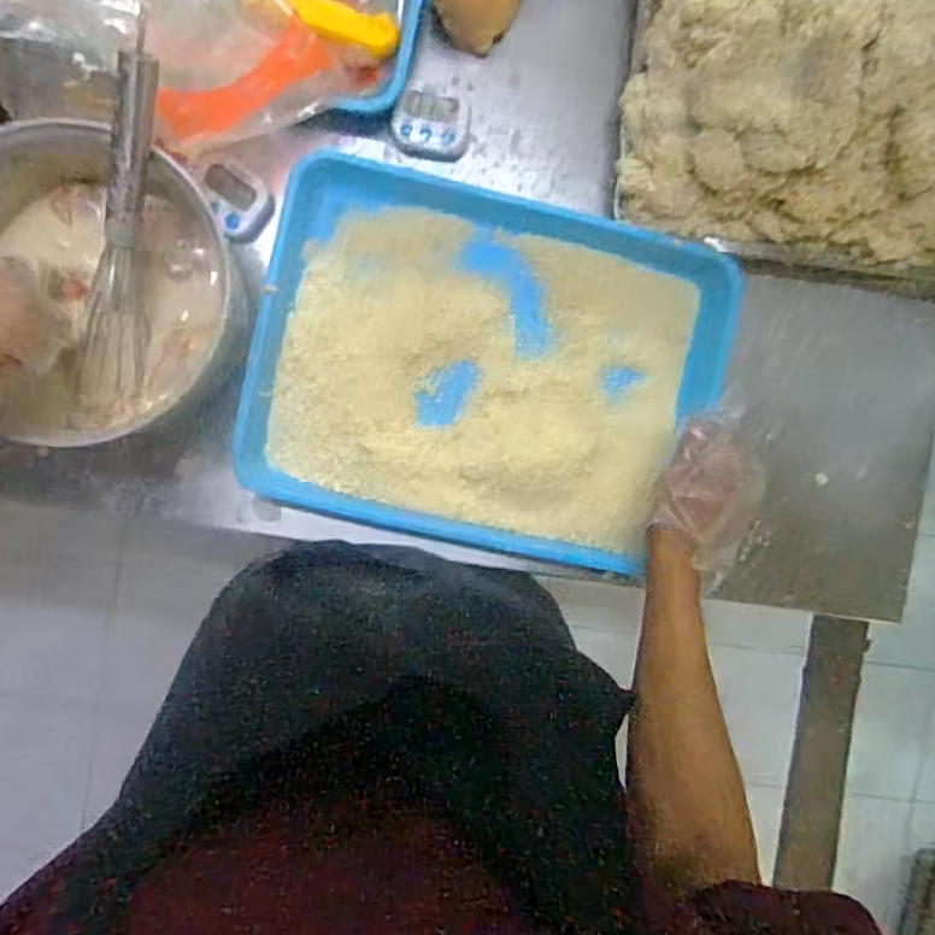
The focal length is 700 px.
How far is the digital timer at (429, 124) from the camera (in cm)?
64.5
